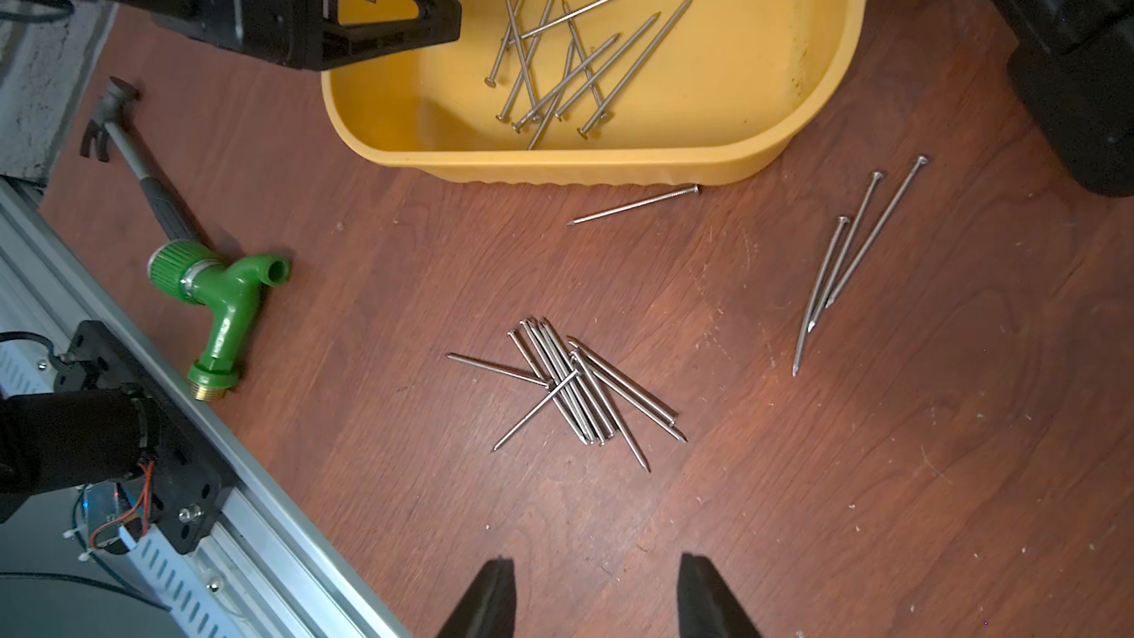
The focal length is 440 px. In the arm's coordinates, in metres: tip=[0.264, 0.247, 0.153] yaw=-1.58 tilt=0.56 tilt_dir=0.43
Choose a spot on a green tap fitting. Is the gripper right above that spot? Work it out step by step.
Green tap fitting: pixel (226, 297)
Going straight down, the gripper lands at: (671, 450)
Error right in the picture ≈ -0.297 m
Error up in the picture ≈ 0.080 m
Picture right, in the arm's axes = (cos(yaw), sin(yaw)) = (cos(-1.58), sin(-1.58)) = (-0.009, -1.000)
Picture up, in the arm's axes = (-sin(yaw), cos(yaw)) = (1.000, -0.009)
Move = error right × picture right + error up × picture up = -0.297 × (-0.009, -1.000) + 0.080 × (1.000, -0.009) = (0.083, 0.296) m
Target = tip + move = (0.264, 0.247) + (0.083, 0.296) = (0.347, 0.543) m
Length of the move = √(0.083² + 0.296²) = 0.307 m
Lined up (within 0.02 m)? 0.307 ≥ 0.02, so no
